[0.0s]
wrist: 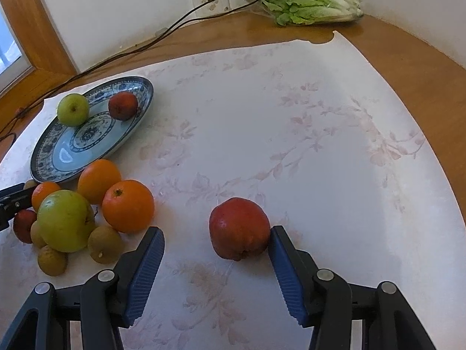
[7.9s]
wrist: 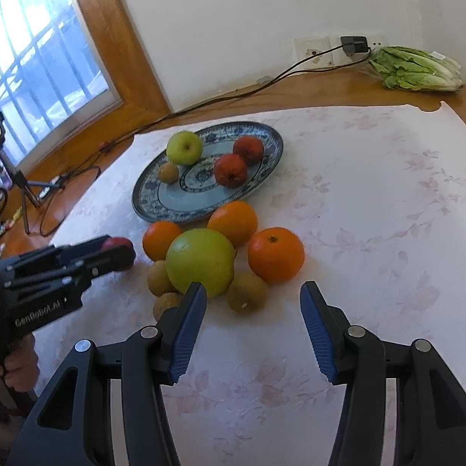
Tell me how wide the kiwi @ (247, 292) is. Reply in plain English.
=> 2.3 cm or so.
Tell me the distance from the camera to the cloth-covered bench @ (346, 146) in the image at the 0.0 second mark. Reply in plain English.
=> The cloth-covered bench @ (346, 146) in the image at the 0.0 second mark sits about 14.8 cm away.
